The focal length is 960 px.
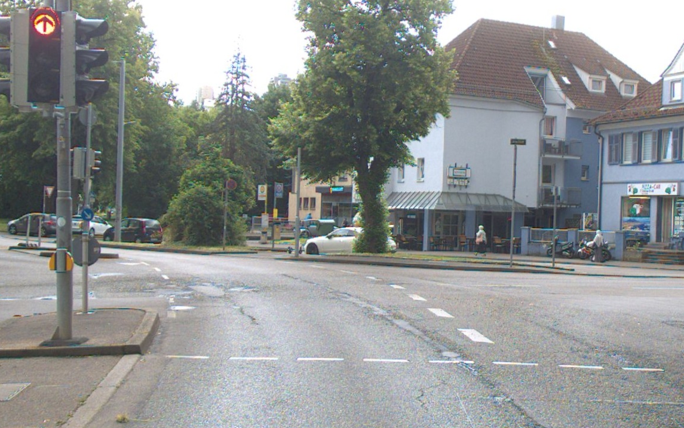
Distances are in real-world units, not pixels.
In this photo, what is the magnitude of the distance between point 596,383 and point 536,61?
179ft

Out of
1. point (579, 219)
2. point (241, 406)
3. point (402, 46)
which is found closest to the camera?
point (241, 406)

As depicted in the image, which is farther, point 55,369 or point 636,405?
point 55,369

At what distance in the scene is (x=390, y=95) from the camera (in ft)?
121

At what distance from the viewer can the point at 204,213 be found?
43.6m

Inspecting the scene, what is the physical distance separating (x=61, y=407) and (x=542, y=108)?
52098mm

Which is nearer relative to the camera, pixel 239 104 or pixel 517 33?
pixel 517 33

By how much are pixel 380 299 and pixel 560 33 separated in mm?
50959

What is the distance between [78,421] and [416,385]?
311 cm

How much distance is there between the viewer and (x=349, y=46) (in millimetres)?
33488

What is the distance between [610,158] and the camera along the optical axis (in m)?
53.0

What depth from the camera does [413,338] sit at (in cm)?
1216

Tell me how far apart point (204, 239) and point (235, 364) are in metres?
34.6

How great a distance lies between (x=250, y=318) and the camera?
48.8 ft

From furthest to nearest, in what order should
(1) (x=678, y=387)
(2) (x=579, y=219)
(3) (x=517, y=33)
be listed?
1. (3) (x=517, y=33)
2. (2) (x=579, y=219)
3. (1) (x=678, y=387)

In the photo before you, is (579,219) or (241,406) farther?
(579,219)

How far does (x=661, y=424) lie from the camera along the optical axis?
23.5ft

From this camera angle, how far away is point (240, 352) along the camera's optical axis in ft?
35.5

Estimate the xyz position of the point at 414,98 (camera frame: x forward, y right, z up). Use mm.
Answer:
(38693, 2918, 4429)

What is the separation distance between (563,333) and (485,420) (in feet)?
21.4

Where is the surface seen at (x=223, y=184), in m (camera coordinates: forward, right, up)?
(44.85, -5.38, 1.28)

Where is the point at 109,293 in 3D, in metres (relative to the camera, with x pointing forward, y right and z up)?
(18.96, -4.41, -1.44)

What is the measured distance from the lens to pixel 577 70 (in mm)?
62083
